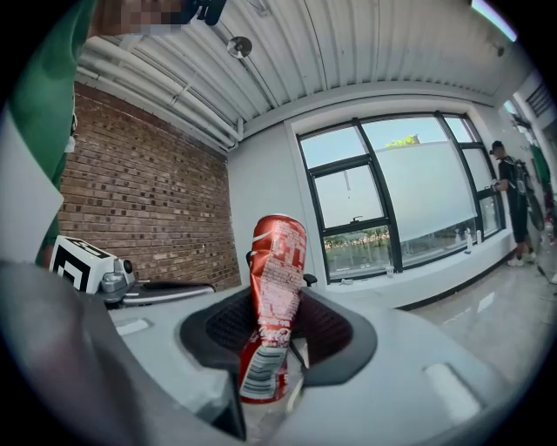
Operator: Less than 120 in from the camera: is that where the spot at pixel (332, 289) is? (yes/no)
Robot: yes
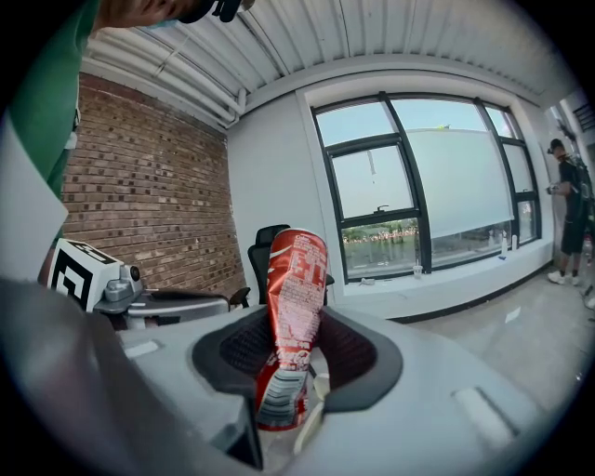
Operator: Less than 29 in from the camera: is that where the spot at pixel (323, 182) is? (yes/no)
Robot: no
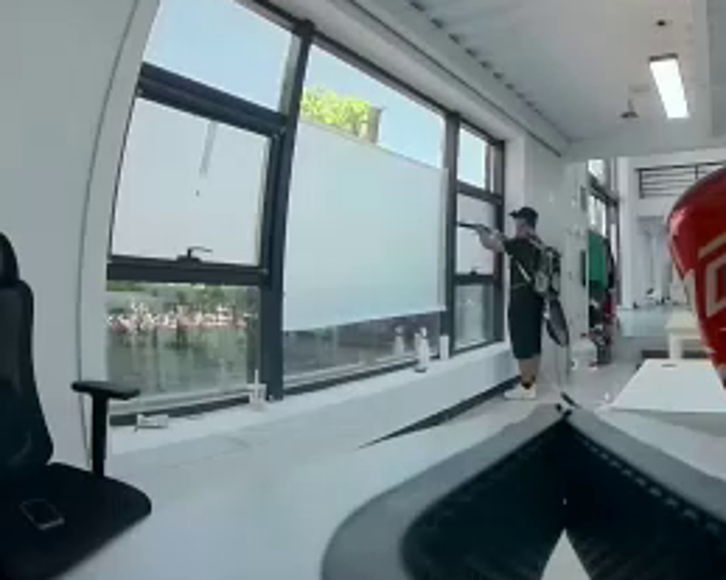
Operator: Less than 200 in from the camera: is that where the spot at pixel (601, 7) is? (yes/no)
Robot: yes
